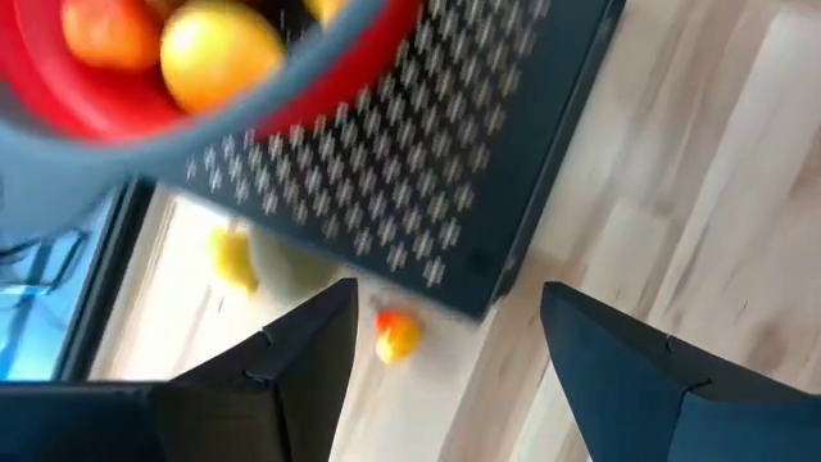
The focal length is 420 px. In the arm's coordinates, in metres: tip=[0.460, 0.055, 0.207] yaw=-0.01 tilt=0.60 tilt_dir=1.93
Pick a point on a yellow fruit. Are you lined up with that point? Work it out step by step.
Yellow fruit: pixel (234, 257)
Where the gripper would land if lowered straight down: (473, 310)
Offset right in the image: about -0.187 m
Offset up in the image: about 0.043 m
Image right, in the arm's axes = (cos(yaw), sin(yaw)) = (cos(-0.01), sin(-0.01)) = (1.000, -0.010)
Image up, in the arm's axes = (-sin(yaw), cos(yaw)) = (0.010, 1.000)
Move = offset right * image right + offset up * image up = -0.187 * (1.000, -0.010) + 0.043 * (0.010, 1.000) = (-0.187, 0.045) m
New position = tip + move = (0.460, 0.055) + (-0.187, 0.045) = (0.273, 0.100) m
Length of the move = sqrt((-0.187)^2 + 0.045^2) = 0.192 m
Lined up (within 0.02 m)? 0.192 >= 0.02, so no
